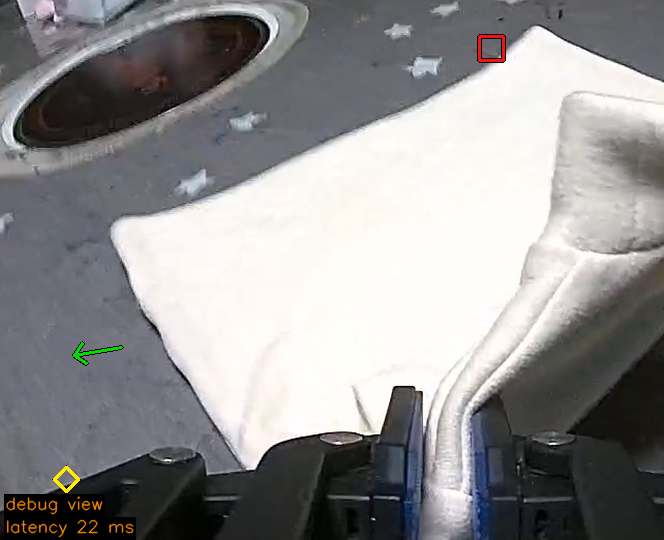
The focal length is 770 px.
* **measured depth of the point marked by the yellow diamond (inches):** 12
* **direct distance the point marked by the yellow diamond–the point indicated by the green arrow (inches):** 3
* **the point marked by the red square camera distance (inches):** 20
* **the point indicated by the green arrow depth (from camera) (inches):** 15
